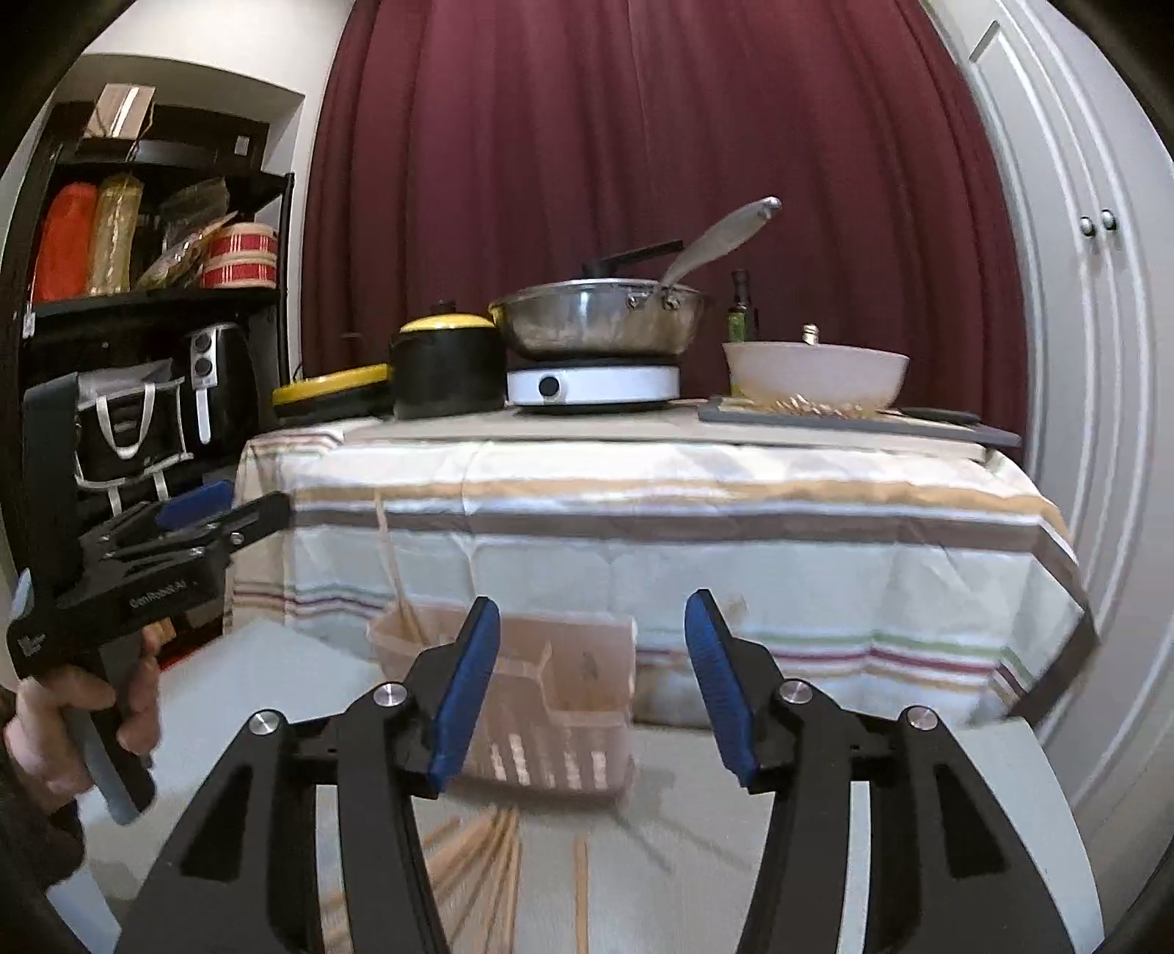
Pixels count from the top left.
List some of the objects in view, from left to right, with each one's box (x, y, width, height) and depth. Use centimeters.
1. striped tablecloth: [227, 415, 869, 309], 35.8 cm
2. pink plastic basket: [368, 603, 267, 192], 26.0 cm
3. wooden chopstick: [374, 492, 57, 155], 32.6 cm
4. black pot: [390, 313, 116, 107], 66.9 cm
5. wooden chopstick: [448, 809, 69, 138], 23.5 cm
6. stainless steel wok: [489, 197, 292, 163], 50.3 cm
7. white portable stove: [508, 357, 171, 55], 54.8 cm
8. gray cutting board: [698, 398, 323, 51], 48.1 cm
9. white bowl: [724, 341, 184, 69], 45.3 cm
10. green glass bottle: [726, 269, 28, 74], 71.8 cm

